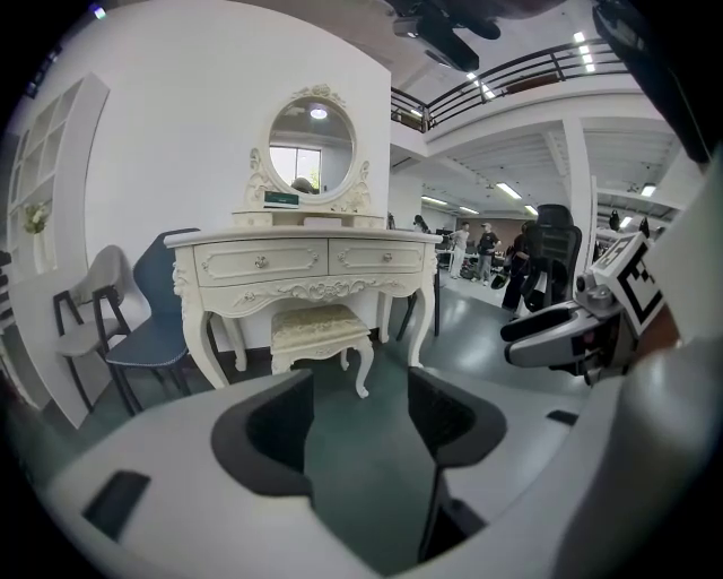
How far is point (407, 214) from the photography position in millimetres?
3850

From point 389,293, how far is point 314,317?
295mm

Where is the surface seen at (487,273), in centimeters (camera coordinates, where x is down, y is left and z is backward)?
(-39.0, -305.9, -360.3)

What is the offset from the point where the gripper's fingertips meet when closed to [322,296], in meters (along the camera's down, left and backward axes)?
(-0.029, 0.133, -0.420)

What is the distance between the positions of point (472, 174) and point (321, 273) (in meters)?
4.358

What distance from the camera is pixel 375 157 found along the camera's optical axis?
81.6 centimetres

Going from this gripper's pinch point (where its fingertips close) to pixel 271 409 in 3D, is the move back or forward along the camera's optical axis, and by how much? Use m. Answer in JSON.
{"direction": "back", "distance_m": 0.051}

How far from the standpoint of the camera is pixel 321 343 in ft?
1.756

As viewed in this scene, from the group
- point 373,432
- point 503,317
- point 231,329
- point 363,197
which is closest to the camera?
point 373,432

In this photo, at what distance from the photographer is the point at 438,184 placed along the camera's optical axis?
3.897 metres

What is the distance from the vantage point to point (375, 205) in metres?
0.894

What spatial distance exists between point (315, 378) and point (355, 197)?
97.2cm

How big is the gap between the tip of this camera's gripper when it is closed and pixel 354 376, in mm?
850

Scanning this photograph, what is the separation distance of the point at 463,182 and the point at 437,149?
1.791 meters

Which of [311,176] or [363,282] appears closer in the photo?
[363,282]

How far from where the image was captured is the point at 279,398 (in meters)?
0.064

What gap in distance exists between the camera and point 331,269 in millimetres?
529

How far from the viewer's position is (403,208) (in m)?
3.775

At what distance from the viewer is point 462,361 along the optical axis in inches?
37.54

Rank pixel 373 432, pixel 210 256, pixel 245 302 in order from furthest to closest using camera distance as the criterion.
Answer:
1. pixel 373 432
2. pixel 245 302
3. pixel 210 256

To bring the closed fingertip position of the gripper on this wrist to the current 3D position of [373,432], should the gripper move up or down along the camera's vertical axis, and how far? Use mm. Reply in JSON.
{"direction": "down", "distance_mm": 514}

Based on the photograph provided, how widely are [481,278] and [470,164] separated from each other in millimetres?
2653

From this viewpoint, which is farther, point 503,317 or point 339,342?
point 503,317

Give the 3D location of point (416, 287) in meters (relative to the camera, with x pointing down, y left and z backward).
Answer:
(-0.005, -0.220, -0.672)

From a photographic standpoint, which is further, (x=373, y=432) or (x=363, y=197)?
(x=363, y=197)

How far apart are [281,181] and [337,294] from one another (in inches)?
23.32

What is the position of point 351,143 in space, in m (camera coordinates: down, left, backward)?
(-0.782, 0.055, -0.746)
